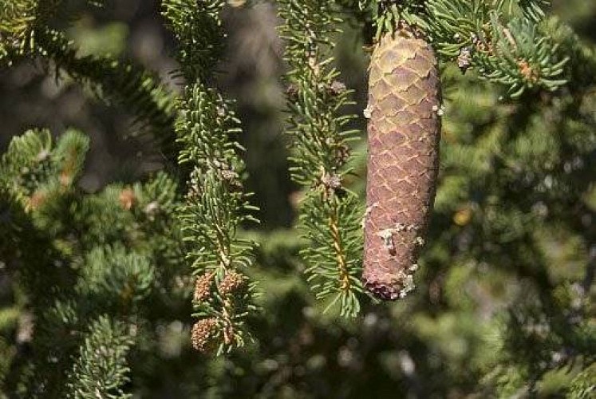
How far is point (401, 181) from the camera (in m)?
1.575
